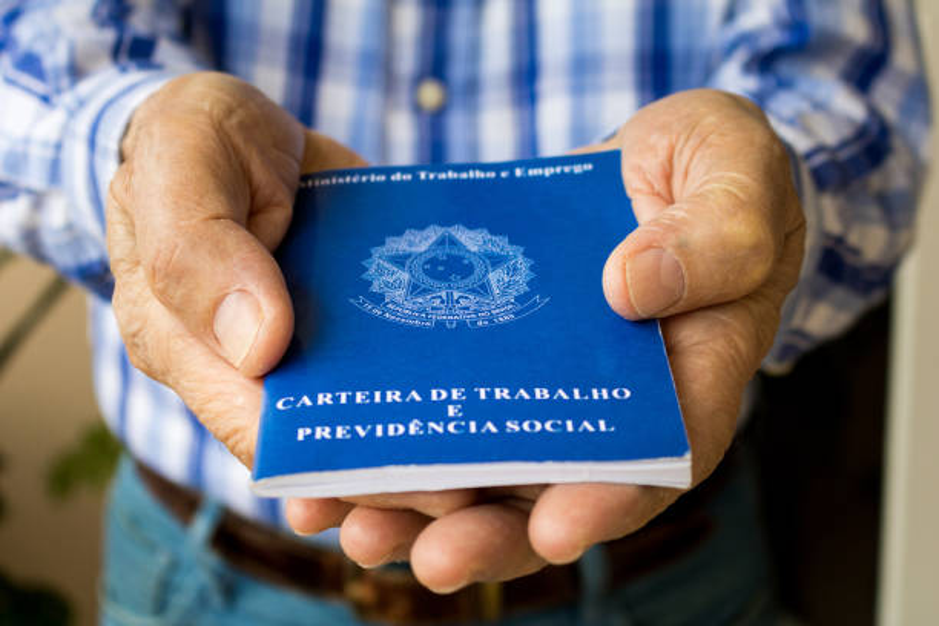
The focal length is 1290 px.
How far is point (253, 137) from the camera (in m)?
0.361
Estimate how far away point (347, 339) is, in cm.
33.1
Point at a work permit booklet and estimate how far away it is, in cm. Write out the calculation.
Location: (465, 336)
Edge pixels: (296, 333), (662, 339)
Size in pixels = sqrt((662 - 296)^2 + (339 - 333)^2) = 366 px
Physical size: about 9.3 cm
Depth = focal length * physical size / size in pixels = 1290 * 9.3 / 366 = 32.8 cm
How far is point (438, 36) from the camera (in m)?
0.484
